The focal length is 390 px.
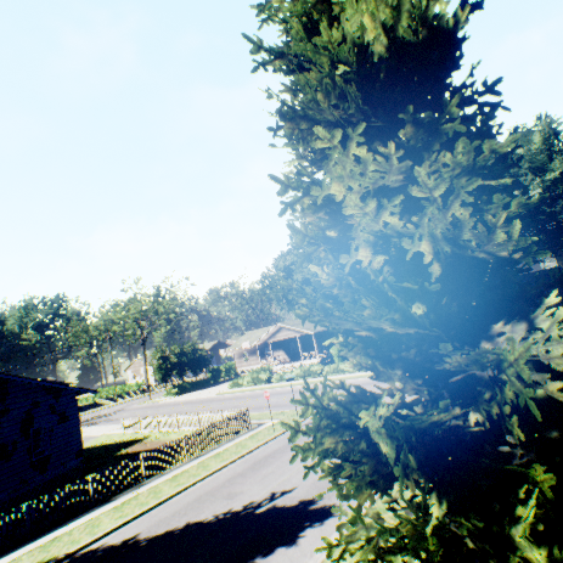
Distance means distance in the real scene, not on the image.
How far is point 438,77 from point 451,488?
299 inches

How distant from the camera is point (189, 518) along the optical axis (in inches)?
567

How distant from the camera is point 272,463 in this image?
59.2 ft

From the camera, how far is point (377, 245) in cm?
706

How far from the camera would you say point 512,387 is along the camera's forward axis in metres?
5.11

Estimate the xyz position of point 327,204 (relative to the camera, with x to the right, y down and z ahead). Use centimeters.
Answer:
(99, -164, 806)

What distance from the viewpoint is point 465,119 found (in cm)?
801

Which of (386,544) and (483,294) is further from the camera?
(386,544)

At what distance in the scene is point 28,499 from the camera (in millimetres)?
20897

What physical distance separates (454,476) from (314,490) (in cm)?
894

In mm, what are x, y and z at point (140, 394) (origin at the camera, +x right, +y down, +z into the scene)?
(-24978, 19799, 72166)

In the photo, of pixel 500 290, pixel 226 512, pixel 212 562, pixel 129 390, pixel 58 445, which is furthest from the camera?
pixel 129 390

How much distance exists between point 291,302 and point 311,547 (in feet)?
116

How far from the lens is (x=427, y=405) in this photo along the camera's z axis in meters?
8.07

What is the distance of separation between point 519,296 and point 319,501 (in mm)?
9858

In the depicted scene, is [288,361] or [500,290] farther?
[288,361]

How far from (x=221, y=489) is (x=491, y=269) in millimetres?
14253

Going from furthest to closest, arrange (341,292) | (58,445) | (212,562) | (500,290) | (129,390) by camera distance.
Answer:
(129,390), (58,445), (212,562), (341,292), (500,290)

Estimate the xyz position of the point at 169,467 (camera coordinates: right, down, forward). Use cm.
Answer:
(-567, 941, 2100)

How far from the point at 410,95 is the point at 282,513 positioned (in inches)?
500

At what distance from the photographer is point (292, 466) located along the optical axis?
17.1 meters

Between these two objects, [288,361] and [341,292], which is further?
[288,361]

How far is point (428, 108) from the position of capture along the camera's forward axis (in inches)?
325
